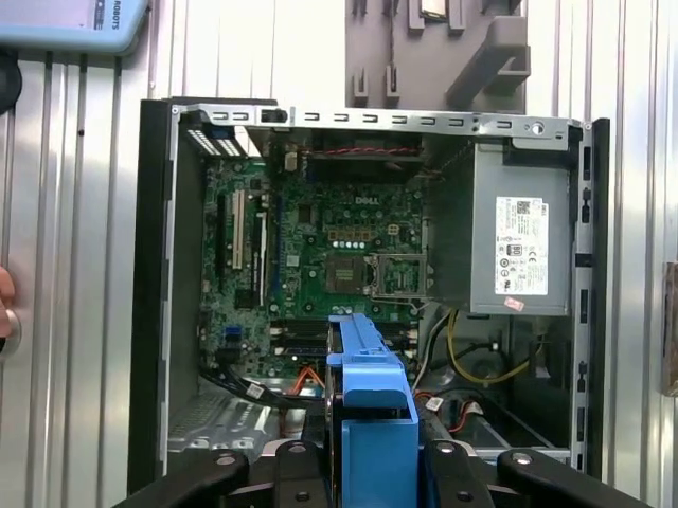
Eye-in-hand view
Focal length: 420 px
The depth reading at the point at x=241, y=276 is 468mm.
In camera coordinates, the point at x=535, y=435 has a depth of 370mm.
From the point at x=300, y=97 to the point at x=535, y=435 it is 428mm.
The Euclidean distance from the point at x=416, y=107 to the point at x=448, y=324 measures 251mm.
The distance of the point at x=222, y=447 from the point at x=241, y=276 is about 193mm.
